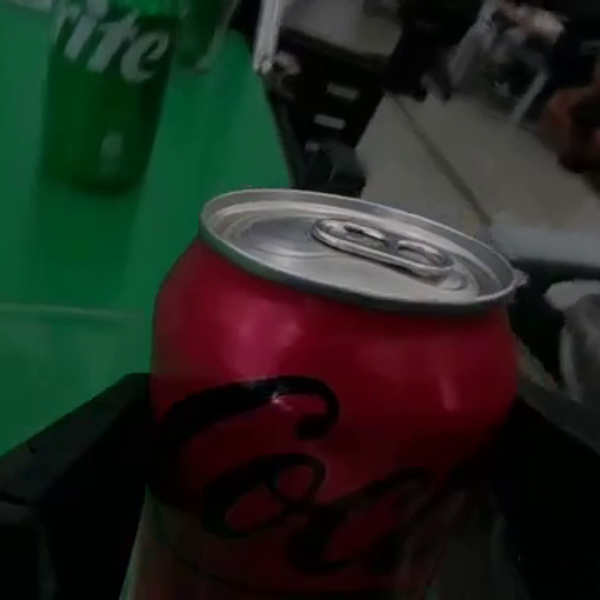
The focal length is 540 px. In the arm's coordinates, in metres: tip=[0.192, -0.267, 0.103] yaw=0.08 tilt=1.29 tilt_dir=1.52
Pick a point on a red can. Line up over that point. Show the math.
Red can: at (335, 400)
Where the gripper would land: (305, 399)
Error right in the picture ≈ -0.009 m (measured parallel to the ground, though from here the point appears right of the landing spot)
Error up in the picture ≈ -0.023 m
Picture right, in the arm's axes = (cos(yaw), sin(yaw)) = (cos(0.08), sin(0.08)) = (0.997, 0.080)
Picture up, in the arm's axes = (-sin(yaw), cos(yaw)) = (-0.080, 0.997)
Move = error right × picture right + error up × picture up = -0.009 × (0.997, 0.080) + (-0.023) × (-0.080, 0.997) = (-0.007, -0.024) m
New position = tip + move = (0.192, -0.267) + (-0.007, -0.024) = (0.185, -0.291) m
Length of the move = √((-0.007)² + (-0.024)²) = 0.025 m
Lined up to begin with (within 0.02 m)? 0.025 ≥ 0.02, so no
